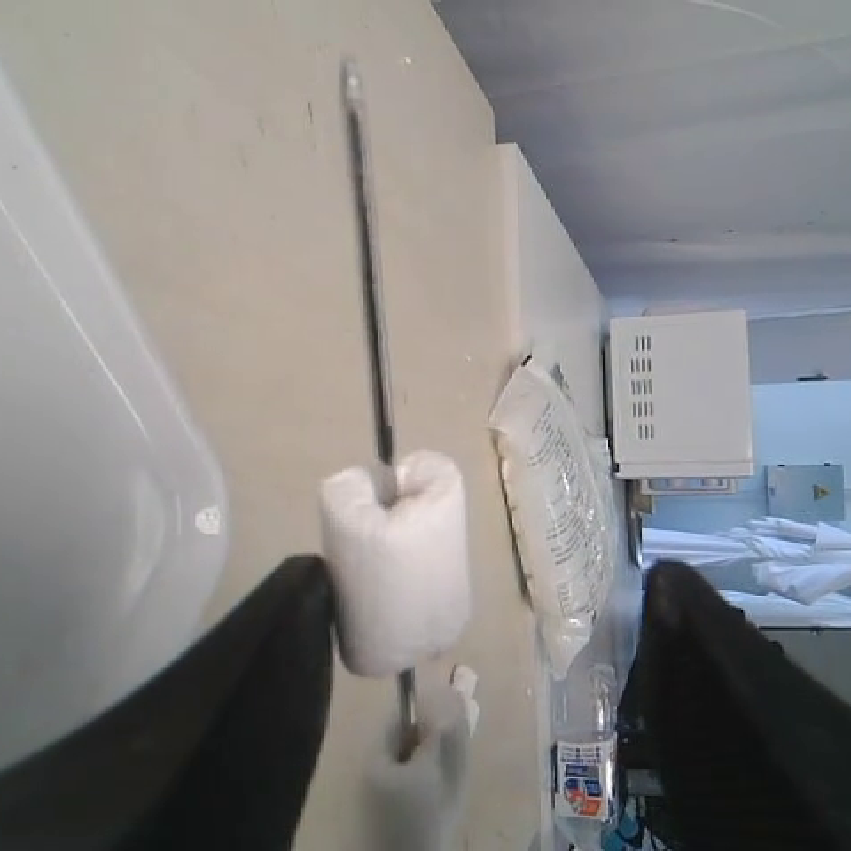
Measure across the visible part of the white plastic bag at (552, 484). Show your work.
Real size ≈ 26.3 cm
Endpoints: (525, 363), (588, 640)
Size in the image = √((588 - 525)² + (640 - 363)²) = 284 px
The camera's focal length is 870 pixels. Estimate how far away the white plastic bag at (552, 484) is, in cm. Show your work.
Depth = focal length × real size / size in the image = 870 × 26.3 / 284 = 80.6 cm
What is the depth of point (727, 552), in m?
3.50
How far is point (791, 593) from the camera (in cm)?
346.4
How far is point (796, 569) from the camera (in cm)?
344.7
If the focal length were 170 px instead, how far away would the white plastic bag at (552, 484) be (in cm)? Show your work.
Depth = focal length × real size / size in the image = 170 × 26.3 / 284 = 15.7 cm
